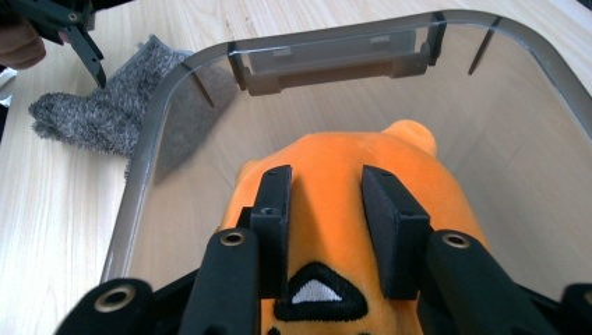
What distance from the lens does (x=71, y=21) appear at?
0.22 metres

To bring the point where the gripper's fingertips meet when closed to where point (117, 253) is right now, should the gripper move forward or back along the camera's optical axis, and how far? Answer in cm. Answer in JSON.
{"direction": "back", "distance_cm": 2.7}

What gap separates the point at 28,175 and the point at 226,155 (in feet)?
0.65

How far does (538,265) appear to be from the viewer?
0.19 metres

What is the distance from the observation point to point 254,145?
0.27 metres

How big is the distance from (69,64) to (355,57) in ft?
1.25

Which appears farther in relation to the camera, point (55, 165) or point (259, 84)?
point (55, 165)

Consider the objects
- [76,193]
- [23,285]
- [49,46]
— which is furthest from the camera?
[49,46]

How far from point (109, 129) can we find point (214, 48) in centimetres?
15.5

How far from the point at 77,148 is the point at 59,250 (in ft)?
0.34

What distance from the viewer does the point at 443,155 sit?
0.794 ft

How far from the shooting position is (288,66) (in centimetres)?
14.9

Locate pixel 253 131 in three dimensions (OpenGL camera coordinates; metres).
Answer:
(-0.039, 0.033, -0.279)

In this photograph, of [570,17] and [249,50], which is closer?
[249,50]

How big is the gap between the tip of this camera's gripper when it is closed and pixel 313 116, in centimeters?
17.4

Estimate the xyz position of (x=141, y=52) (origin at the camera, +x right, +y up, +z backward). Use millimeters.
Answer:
(-162, 121, -318)

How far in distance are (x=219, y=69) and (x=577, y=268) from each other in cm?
24.4

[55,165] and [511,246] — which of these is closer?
[511,246]

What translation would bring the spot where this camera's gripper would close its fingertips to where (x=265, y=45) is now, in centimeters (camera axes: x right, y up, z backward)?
(-2.3, 6.4, -3.1)

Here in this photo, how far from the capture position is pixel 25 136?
0.32 m

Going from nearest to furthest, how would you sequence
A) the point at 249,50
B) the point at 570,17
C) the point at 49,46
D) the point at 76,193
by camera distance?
1. the point at 249,50
2. the point at 76,193
3. the point at 570,17
4. the point at 49,46

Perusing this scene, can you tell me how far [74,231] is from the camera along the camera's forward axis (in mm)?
254

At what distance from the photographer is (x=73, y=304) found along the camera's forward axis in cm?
22.5

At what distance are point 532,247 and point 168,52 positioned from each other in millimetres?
358

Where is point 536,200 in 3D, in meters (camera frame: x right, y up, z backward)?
(0.172, -0.023, -0.215)

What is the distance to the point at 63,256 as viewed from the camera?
0.803 feet

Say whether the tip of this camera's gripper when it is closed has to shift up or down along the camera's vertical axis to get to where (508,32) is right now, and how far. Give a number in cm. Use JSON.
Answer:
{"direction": "up", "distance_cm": 6.4}
